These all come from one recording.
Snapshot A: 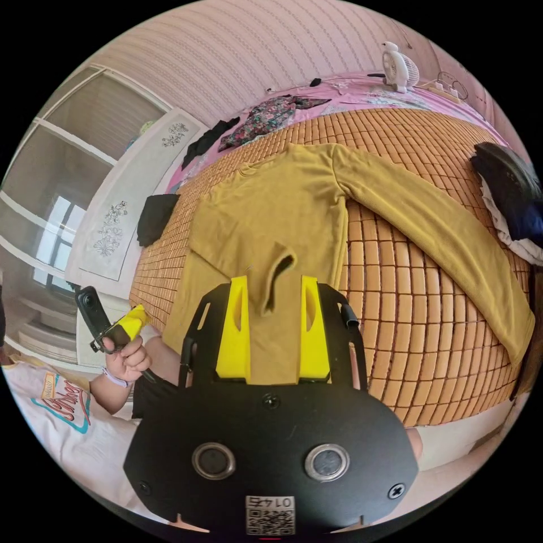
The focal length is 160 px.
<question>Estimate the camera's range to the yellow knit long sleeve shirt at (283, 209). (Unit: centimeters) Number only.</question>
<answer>31.8</answer>
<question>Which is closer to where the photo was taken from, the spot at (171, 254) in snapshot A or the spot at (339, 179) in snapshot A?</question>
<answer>spot at (339, 179) in snapshot A</answer>
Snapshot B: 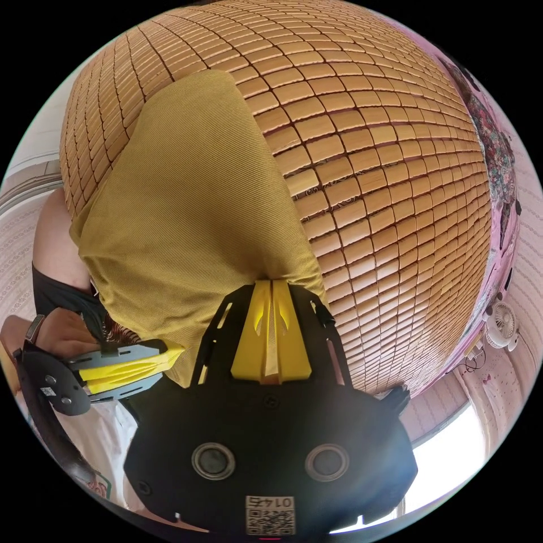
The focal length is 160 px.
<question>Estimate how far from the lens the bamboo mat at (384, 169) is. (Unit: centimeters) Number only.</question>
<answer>12.0</answer>
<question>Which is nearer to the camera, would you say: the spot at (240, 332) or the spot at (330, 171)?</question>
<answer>spot at (240, 332)</answer>
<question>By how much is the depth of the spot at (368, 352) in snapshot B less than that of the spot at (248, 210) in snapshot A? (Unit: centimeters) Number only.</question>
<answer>11.9</answer>
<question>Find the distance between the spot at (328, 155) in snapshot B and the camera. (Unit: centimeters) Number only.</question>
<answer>12.0</answer>
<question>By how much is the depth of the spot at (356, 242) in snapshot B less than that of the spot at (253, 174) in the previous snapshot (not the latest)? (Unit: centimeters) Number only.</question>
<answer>25.1</answer>
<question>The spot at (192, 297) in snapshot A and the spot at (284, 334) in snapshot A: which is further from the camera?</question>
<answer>spot at (192, 297) in snapshot A</answer>
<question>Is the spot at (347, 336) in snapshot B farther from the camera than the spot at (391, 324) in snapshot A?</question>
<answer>Yes</answer>
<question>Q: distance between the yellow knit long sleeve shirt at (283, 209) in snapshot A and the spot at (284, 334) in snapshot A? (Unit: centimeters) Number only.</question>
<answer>24.6</answer>
